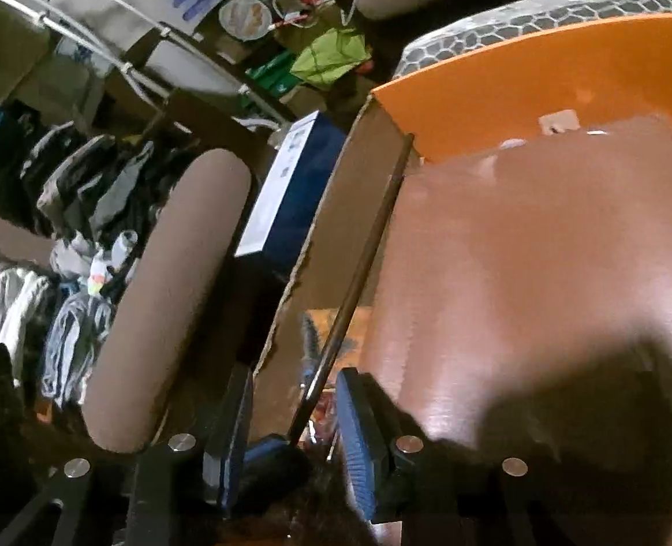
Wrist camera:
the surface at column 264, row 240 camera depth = 68.0 cm
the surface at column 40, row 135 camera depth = 66.2 cm
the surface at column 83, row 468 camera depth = 5.4 cm
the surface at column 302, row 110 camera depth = 130.6 cm
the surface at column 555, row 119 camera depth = 15.7 cm
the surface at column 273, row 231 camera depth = 68.7 cm
